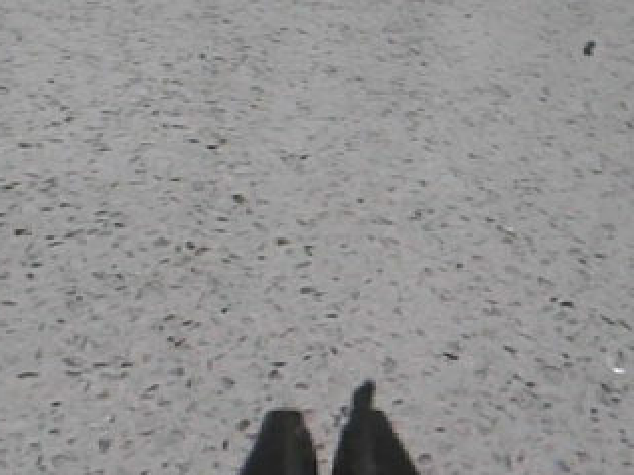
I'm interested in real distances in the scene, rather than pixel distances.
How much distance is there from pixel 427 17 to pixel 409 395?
0.572 ft

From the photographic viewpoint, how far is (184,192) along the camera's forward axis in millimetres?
236

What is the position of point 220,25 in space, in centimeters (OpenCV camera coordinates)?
(-3.0, -6.6, 30.8)

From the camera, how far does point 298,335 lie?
0.201 m

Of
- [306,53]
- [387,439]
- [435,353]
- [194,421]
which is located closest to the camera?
[387,439]

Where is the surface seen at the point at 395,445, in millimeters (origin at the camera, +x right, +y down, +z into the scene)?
(8, 21, 101)

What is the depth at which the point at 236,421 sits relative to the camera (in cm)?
18.2

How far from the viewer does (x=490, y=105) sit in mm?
285

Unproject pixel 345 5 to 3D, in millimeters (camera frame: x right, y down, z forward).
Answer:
(9, -78, 330)

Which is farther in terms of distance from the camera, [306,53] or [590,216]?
[306,53]

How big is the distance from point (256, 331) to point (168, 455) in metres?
0.036

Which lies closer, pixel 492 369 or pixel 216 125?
pixel 492 369

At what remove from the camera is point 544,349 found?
20.6 cm

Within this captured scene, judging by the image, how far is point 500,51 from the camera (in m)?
0.315

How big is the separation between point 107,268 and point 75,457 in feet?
0.163

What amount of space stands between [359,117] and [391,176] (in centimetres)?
2.9

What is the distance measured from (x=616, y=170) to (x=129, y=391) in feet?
0.484

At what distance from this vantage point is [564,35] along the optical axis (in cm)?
33.1

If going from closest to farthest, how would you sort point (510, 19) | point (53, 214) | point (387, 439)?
1. point (387, 439)
2. point (53, 214)
3. point (510, 19)

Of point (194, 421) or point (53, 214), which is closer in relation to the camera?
point (194, 421)

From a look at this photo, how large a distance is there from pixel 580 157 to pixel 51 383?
15.4 cm

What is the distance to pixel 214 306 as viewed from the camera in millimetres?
205

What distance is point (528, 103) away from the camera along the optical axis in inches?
11.38
